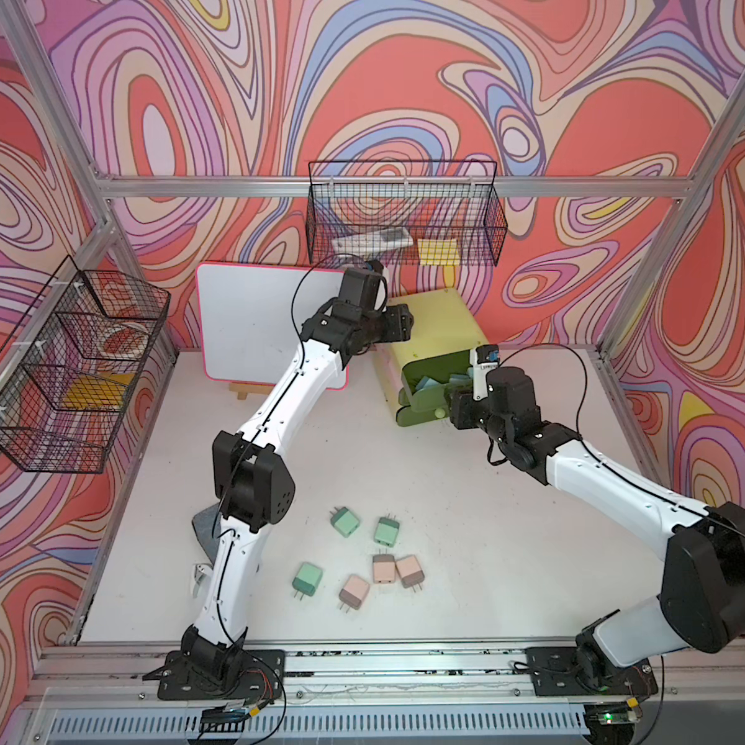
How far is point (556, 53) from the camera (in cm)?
76.5
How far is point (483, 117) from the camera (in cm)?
84.3
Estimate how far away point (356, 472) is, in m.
0.996
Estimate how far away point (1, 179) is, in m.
0.692
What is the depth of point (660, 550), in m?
0.478
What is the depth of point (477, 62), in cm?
77.6
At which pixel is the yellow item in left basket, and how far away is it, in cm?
(84, 391), 72.7 cm
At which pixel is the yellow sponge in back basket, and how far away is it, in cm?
(447, 250), 92.7 cm
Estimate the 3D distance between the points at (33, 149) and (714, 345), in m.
1.272
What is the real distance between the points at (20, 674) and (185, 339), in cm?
78.3
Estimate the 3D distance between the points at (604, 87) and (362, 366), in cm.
73.9
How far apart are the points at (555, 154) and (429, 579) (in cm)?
85.3
